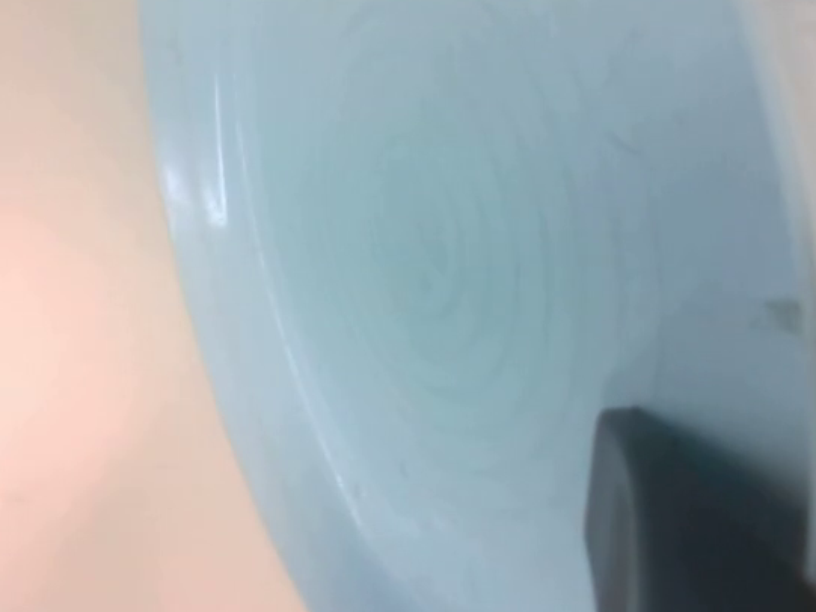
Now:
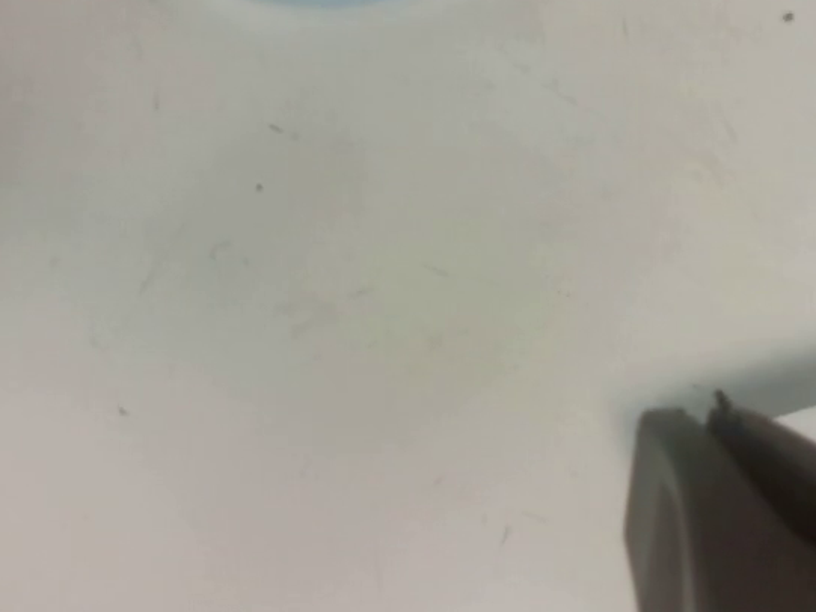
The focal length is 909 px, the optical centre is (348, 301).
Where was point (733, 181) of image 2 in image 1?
out of view
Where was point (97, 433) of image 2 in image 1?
out of view
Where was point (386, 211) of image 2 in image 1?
out of view
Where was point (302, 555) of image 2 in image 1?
out of view
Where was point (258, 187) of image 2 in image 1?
out of view
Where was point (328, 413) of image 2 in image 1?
out of view
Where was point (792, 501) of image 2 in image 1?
on the gripper
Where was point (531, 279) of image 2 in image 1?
out of view
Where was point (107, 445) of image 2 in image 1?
out of view
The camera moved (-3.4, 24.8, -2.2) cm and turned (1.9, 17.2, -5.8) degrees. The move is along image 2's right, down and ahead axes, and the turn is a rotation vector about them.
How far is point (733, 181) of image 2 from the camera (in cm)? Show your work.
Match in image 1: out of view, so can't triangulate
Depth ~ 31.9 cm
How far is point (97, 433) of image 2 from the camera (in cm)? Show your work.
Match in image 1: out of view, so can't triangulate
Depth ~ 32.1 cm
